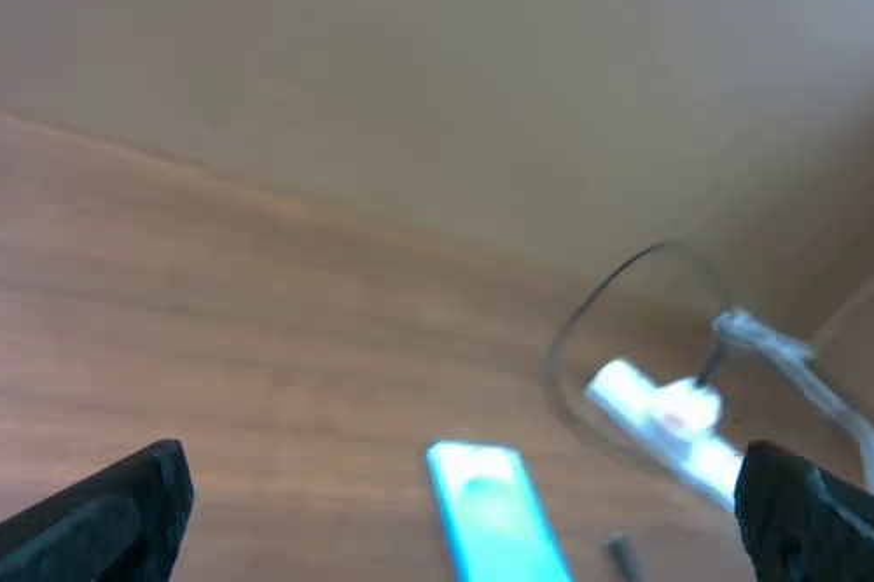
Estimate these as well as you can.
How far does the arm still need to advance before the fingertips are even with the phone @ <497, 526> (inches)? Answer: 6.6 in
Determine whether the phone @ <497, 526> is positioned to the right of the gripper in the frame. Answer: yes
